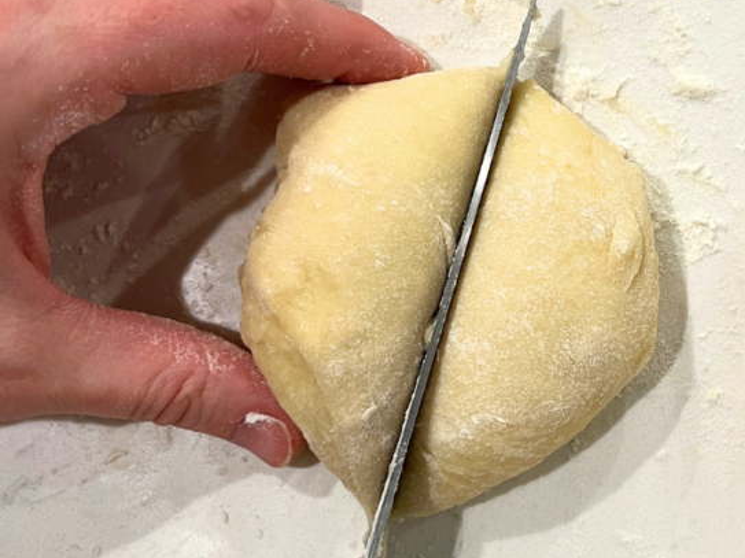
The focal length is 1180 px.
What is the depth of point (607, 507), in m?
0.285
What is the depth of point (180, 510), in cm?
28.8
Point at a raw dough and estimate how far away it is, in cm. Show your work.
Pixel: (394, 272)
Opposite edges: (410, 512), (482, 69)
Size in pixels = sqrt((482 - 410)^2 + (512 - 69)^2) = 449 px
Actual size ≈ 9.8 cm
Depth = focal length * actual size / size in pixels = 1180 * 9.8 / 449 = 25.8 cm
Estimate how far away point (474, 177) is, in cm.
26.6
